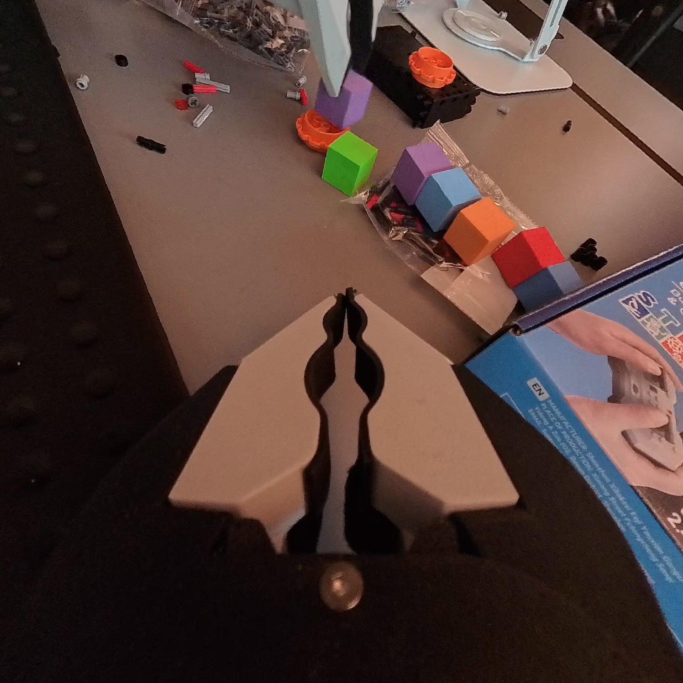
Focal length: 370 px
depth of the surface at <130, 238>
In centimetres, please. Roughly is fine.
~19 cm

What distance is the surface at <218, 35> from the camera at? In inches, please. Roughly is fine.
~11 in

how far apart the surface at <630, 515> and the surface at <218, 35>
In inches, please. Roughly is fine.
~16 in

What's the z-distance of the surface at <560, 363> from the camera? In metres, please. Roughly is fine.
~0.14 m

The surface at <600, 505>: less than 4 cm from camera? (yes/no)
no

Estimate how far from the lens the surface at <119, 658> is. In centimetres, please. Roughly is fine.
~4 cm

